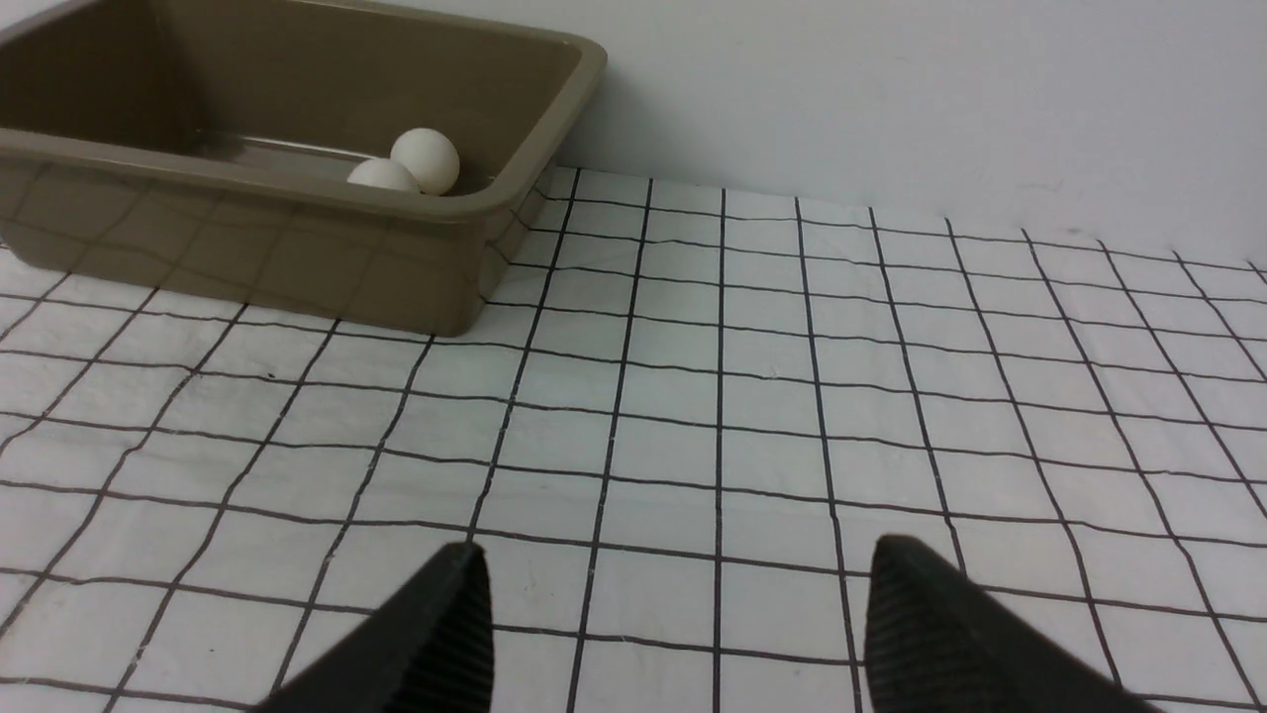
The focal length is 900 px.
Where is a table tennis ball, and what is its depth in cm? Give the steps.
Pixel: (424, 152)
Edge pixels: (405, 133), (453, 185)
Apparent size = √((453 − 405)² + (185 − 133)²) = 71 px
Actual size ≈ 4.0 cm
Depth = focal length × actual size / apparent size = 900 × 4.0 / 71 = 50.7 cm
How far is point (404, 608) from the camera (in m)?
0.096
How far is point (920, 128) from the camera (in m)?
0.555
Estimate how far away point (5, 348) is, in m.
0.413
